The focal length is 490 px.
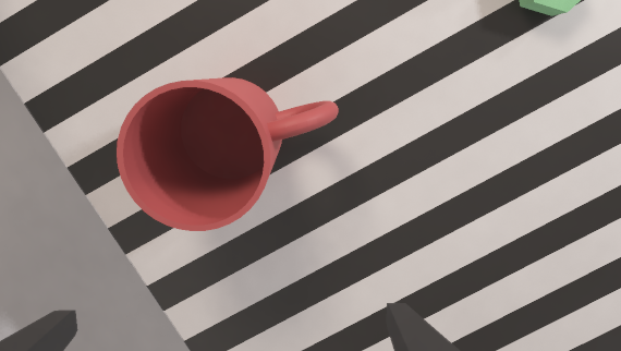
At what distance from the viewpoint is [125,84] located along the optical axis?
0.324m

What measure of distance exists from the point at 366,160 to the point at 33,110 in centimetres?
22.7

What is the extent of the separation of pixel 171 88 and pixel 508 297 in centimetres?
28.0

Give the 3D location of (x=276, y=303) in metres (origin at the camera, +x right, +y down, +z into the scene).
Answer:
(-0.025, 0.093, 0.357)

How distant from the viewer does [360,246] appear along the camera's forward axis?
0.348 metres

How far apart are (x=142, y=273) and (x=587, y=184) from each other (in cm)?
32.2

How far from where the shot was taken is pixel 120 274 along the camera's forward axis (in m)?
0.653

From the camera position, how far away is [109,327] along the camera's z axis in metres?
0.577

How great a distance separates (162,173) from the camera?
0.272 m

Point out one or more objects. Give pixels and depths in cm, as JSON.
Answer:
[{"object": "mug", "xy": [206, 148], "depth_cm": 32.9}]

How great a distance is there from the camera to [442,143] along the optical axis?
0.333m

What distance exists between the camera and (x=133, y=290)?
662mm

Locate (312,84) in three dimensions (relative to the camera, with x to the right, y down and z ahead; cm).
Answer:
(0.1, -6.1, 32.4)

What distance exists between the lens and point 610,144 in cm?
33.3
